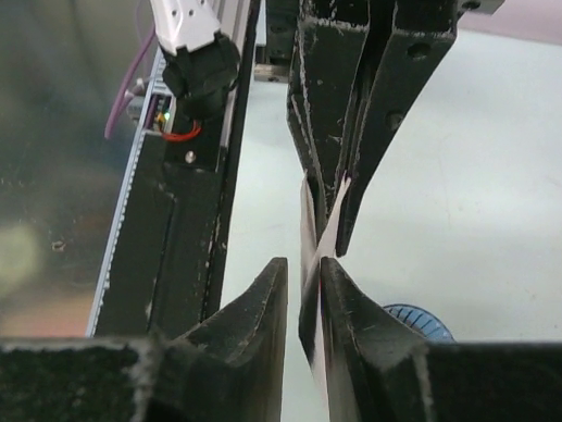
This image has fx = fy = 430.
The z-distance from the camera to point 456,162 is 64 cm.
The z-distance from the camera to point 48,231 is 55 cm.
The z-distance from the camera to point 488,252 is 59 cm.
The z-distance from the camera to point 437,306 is 55 cm.
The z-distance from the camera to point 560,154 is 67 cm.
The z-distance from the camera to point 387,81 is 15 cm.
